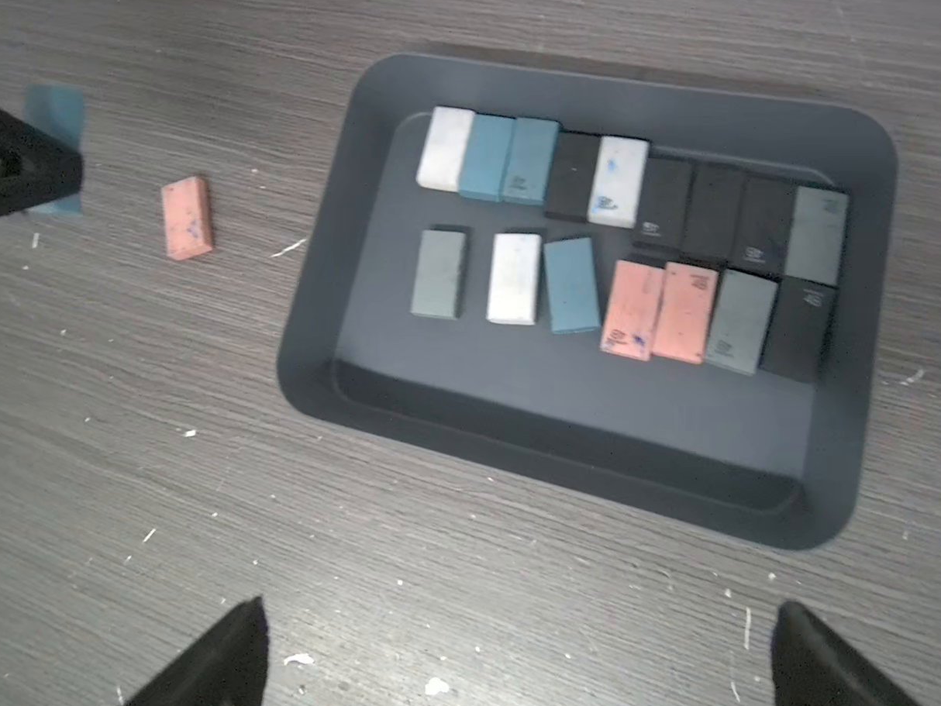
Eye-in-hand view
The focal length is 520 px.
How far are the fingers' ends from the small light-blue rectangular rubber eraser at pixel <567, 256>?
19.9cm
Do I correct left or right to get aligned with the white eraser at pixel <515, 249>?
Left
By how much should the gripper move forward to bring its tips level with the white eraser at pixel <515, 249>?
20.5cm
